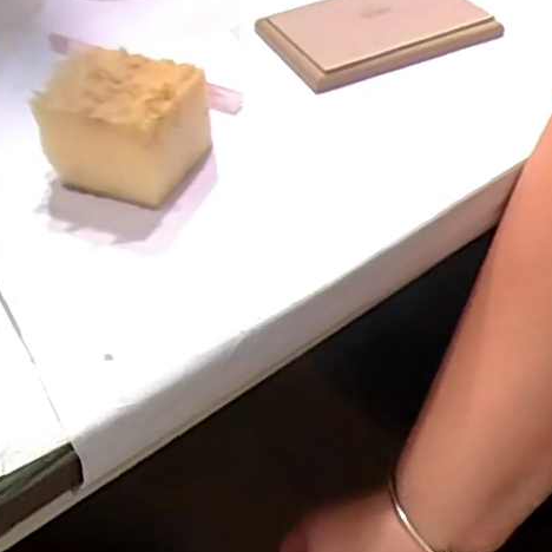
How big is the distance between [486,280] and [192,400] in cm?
15.5

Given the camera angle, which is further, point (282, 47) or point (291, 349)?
point (282, 47)

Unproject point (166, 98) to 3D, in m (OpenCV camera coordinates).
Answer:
(-0.047, -0.076, 0.305)

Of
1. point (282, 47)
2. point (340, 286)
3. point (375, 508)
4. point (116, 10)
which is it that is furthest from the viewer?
point (116, 10)

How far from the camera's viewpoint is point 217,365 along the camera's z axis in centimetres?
26.5

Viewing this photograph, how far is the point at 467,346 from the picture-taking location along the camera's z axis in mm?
334

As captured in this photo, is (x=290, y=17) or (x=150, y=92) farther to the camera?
(x=290, y=17)

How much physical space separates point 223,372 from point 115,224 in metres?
0.094

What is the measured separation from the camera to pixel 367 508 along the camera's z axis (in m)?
0.359

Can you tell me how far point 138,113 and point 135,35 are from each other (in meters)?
0.266

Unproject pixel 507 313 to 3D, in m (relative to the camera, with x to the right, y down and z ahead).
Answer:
(0.106, 0.017, 0.316)

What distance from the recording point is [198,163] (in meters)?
0.342

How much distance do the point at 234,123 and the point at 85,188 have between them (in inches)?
3.69

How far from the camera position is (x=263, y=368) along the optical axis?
0.285m

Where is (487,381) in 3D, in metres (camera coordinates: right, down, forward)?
(0.098, 0.049, 0.320)

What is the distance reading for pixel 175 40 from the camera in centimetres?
55.0

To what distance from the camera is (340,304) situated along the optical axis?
0.293m

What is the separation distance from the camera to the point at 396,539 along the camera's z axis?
345mm

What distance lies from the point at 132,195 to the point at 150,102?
0.143 ft

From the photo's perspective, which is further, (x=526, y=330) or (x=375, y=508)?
(x=375, y=508)

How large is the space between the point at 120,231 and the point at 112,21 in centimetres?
25.4

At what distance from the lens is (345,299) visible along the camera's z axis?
0.966 feet

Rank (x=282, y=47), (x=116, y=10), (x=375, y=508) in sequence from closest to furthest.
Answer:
(x=375, y=508), (x=282, y=47), (x=116, y=10)
